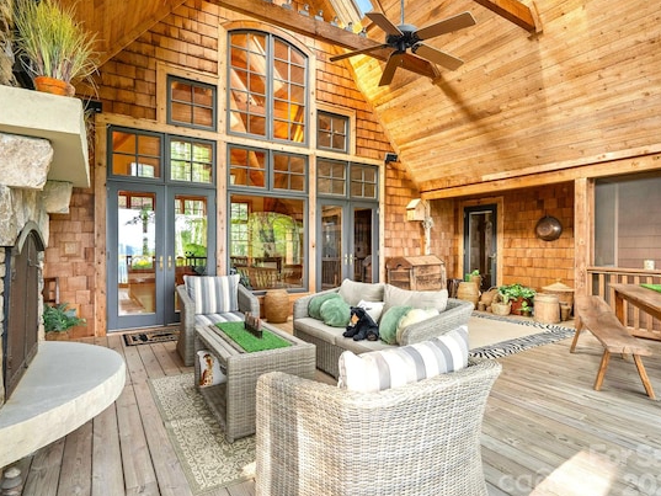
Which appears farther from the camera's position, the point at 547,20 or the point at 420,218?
the point at 420,218

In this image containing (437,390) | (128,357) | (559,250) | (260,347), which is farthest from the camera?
(559,250)

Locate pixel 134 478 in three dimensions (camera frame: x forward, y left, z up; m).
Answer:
(2.05, 1.08, -1.26)

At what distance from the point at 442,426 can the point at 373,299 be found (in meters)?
2.64

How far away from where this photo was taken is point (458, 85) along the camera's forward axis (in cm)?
604

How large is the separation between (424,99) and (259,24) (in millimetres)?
3052

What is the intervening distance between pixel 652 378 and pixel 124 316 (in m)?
6.11

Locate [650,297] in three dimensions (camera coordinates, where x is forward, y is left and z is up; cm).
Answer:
(360, -297, -46)

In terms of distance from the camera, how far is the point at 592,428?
2641mm

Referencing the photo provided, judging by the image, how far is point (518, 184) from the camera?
6.59 m

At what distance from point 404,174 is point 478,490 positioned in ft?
23.5

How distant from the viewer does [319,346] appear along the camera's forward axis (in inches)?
147

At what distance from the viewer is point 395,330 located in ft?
10.6

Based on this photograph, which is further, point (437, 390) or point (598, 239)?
point (598, 239)

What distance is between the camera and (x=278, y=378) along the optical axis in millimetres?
1649

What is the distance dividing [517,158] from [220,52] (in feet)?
16.8

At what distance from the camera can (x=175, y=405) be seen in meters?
2.97

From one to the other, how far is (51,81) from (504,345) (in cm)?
506

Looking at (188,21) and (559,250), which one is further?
(559,250)

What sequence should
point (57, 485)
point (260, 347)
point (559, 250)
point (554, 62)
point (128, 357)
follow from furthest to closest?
point (559, 250) > point (554, 62) > point (128, 357) > point (260, 347) > point (57, 485)

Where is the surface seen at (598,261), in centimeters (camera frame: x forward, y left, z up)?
(581, -402, -21)

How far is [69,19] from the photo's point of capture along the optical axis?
2.18 m

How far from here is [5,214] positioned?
1.86 metres
